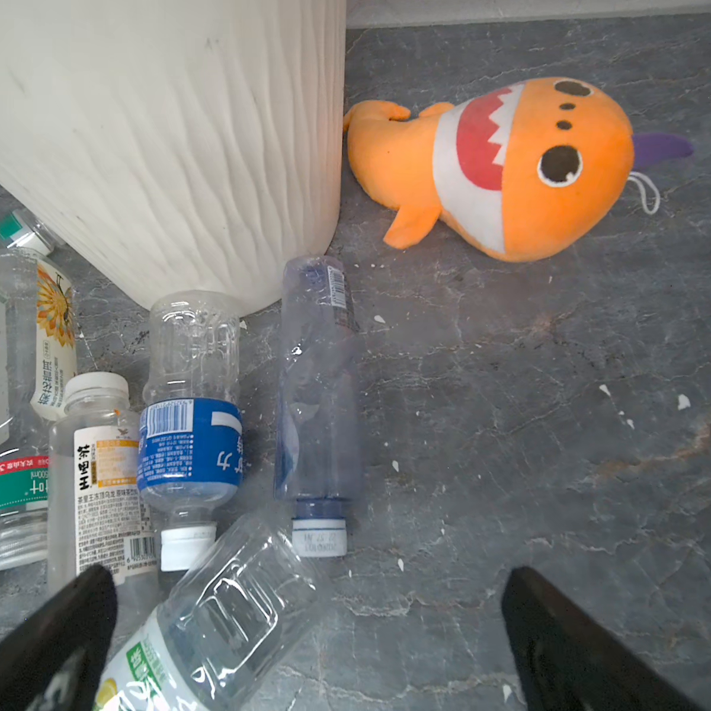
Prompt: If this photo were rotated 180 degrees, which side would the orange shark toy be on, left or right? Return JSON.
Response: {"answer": "left"}

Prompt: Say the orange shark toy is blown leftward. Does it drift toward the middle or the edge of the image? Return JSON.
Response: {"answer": "the middle"}

